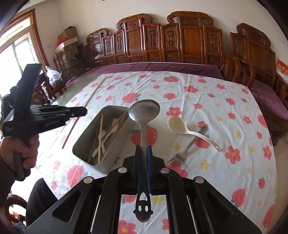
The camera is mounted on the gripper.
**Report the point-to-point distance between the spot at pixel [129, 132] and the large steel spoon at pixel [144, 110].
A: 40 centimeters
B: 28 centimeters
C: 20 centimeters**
C

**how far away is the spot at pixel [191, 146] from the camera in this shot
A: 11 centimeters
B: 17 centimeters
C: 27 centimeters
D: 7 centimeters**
C

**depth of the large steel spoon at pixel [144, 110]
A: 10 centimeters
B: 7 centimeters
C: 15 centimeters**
C

